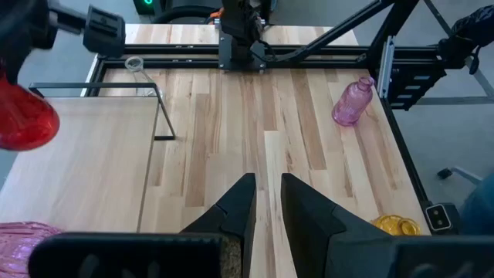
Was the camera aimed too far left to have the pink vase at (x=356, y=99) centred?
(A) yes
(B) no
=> A
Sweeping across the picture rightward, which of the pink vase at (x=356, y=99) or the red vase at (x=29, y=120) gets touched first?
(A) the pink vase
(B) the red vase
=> B
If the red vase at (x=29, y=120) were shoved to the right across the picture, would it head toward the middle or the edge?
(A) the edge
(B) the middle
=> B
